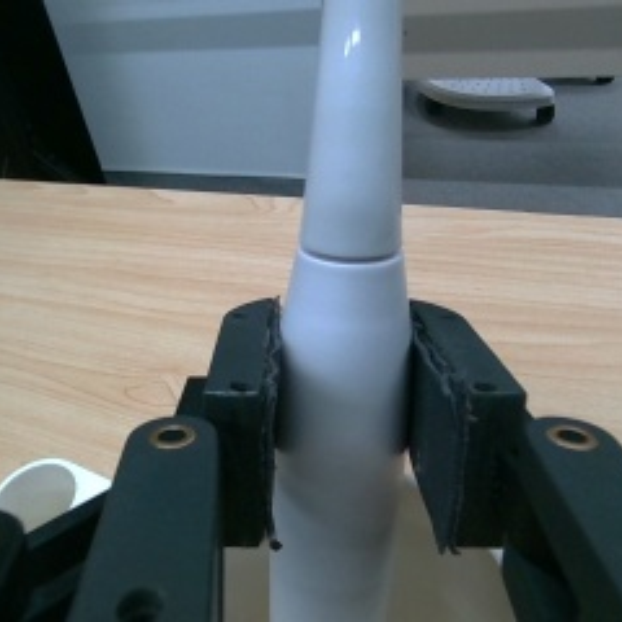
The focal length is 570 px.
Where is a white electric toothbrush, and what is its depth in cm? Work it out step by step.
Location: (343, 317)
Edges: (286, 308), (408, 314)
Span in pixels = √((408 - 286)² + (314 - 308)²) = 122 px
Actual span ≈ 1.9 cm
Depth = focal length × actual span / span in pixels = 570 × 1.9 / 122 = 8.9 cm
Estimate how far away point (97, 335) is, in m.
0.316
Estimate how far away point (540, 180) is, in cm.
141.8
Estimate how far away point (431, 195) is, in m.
1.443
